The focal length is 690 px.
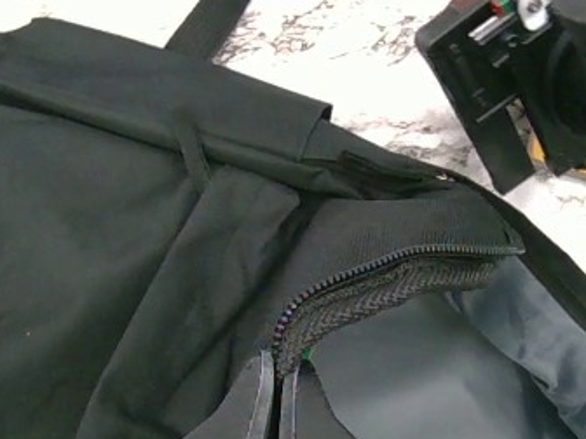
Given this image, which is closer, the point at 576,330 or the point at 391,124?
the point at 576,330

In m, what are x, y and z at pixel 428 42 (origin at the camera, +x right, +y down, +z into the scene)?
(0.055, -0.071, 0.282)

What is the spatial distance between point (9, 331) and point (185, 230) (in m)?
0.104

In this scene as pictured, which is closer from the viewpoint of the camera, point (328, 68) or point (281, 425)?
point (281, 425)

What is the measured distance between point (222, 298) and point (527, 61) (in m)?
0.173

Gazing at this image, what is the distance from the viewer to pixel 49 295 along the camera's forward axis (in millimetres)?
342

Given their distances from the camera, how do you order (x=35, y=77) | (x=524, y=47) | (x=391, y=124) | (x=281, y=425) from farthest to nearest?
(x=391, y=124)
(x=35, y=77)
(x=524, y=47)
(x=281, y=425)

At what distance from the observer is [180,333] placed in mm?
338

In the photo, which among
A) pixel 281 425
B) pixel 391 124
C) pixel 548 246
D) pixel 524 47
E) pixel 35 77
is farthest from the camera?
pixel 391 124

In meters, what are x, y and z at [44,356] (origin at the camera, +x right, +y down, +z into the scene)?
(-0.123, 0.068, 0.337)

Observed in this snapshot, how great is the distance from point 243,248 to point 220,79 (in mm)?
92

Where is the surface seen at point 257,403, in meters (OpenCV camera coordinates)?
(-0.006, 0.031, 0.112)

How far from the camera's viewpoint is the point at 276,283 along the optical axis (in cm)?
34.2

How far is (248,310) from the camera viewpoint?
340 millimetres

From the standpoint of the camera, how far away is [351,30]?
42.4 centimetres

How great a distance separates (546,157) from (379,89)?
133 mm

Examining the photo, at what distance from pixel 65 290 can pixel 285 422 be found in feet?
0.860

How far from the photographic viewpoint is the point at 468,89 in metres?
0.294

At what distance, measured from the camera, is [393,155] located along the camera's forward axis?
340 millimetres

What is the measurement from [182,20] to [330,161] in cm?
14.7

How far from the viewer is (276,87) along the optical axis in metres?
0.368

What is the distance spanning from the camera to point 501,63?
27.9 centimetres

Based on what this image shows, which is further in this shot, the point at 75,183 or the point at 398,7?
the point at 398,7
